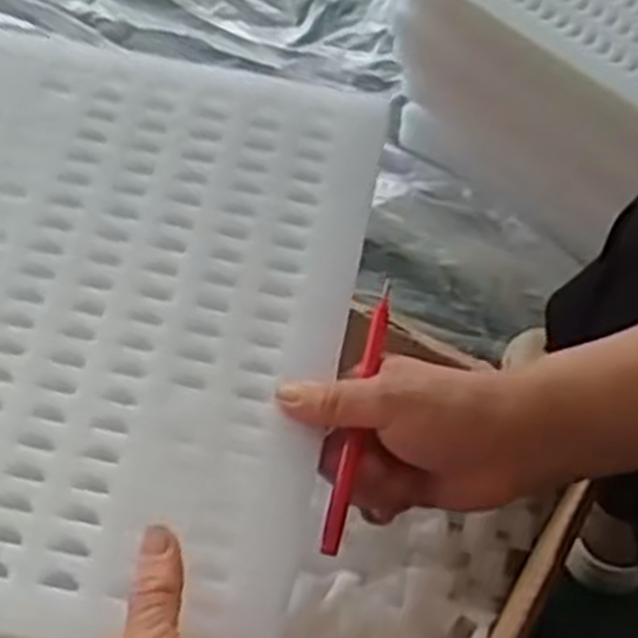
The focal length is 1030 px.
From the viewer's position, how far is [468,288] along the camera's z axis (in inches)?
40.17

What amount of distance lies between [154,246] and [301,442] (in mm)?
132

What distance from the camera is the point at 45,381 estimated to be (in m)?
0.502

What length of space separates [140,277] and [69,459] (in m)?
0.103

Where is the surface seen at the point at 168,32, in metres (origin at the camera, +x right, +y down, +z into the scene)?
(-0.183, -0.350, 1.273)

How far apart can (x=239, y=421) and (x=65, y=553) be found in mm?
97

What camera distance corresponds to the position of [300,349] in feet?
1.701

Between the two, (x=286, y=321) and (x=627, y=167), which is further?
(x=627, y=167)

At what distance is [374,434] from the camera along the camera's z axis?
47.6 cm

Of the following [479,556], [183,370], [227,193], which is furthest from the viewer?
[479,556]

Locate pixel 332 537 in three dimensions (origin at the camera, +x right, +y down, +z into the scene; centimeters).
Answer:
(0.6, 10.1, 47.4)

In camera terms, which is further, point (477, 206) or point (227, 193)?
point (477, 206)

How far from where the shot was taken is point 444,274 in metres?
1.028

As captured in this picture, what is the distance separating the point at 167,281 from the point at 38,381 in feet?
0.266

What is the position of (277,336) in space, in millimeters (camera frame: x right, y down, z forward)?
(-20, 9, 520)

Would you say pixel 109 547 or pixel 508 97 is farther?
pixel 508 97

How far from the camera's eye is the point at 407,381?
1.538 ft

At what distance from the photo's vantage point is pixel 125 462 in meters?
0.481

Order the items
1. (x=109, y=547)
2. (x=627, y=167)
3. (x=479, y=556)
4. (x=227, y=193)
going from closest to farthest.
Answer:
(x=109, y=547), (x=227, y=193), (x=479, y=556), (x=627, y=167)

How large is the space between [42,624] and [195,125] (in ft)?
0.928

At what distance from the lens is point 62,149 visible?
57.9cm

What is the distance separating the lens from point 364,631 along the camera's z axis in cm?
64.1

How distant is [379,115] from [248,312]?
0.530 ft
